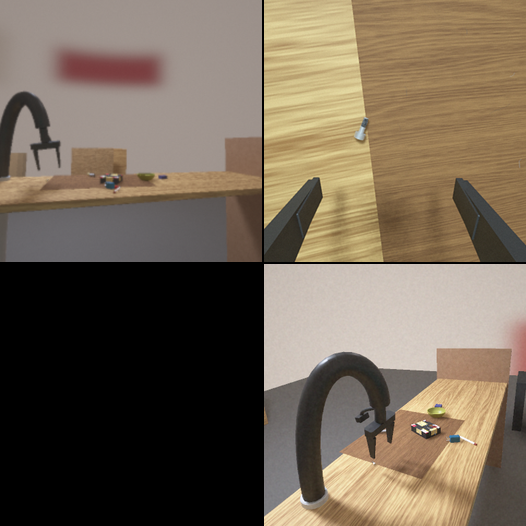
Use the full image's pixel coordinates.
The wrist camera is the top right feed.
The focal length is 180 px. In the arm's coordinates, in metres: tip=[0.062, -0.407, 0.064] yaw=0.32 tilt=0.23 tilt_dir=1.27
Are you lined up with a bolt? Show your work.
Bolt: pixel (361, 130)
Going straight down, the gripper lands at: (378, 156)
Gap right in the image ≈ -0.019 m
Gap up in the image ≈ 0.033 m
Image right, in the arm's axes = (cos(yaw), sin(yaw)) = (cos(0.32), sin(0.32)) = (0.949, 0.315)
Image up, in the arm's axes = (-sin(yaw), cos(yaw)) = (-0.315, 0.949)
Move = gap right × image right + gap up × image up = -0.019 × (0.949, 0.315) + 0.033 × (-0.315, 0.949) = (-0.028, 0.025) m
Target = tip + move = (0.062, -0.407) + (-0.028, 0.025) = (0.034, -0.382) m
Length of the move = √((-0.028)² + 0.025²) = 0.038 m
Lined up (within 0.02 m)? 0.038 ≥ 0.02, so no
